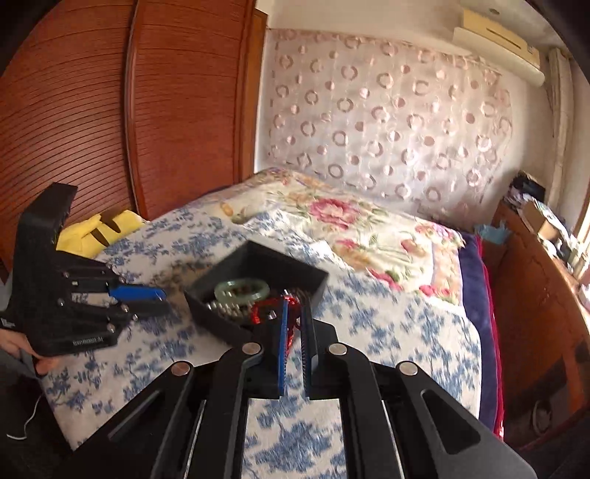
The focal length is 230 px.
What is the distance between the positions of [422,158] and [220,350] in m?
2.029

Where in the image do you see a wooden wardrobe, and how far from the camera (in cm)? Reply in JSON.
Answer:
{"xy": [147, 110], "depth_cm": 66.7}

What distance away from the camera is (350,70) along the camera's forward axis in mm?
1480

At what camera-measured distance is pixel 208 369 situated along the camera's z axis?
0.072m

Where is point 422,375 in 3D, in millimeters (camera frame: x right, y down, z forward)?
(45, 44, 60)

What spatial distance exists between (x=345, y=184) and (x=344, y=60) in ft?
3.985

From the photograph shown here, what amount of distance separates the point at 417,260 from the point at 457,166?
4.136 feet

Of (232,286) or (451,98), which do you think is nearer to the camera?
(232,286)

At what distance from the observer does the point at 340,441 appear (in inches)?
6.37

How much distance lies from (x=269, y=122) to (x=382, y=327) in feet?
7.579

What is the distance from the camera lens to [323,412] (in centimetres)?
18.9

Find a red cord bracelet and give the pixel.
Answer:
(258, 311)

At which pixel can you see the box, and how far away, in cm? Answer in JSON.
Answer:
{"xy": [221, 324], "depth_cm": 22.3}

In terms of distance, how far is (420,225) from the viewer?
3.788ft

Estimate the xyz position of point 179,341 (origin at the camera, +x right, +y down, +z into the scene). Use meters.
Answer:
(-0.141, 0.114, 0.238)

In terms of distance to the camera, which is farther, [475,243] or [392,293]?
[475,243]

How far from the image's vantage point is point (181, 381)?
0.059 m

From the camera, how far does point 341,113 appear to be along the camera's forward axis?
1738mm

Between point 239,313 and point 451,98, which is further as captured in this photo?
point 451,98

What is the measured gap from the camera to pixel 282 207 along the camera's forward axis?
117.4cm
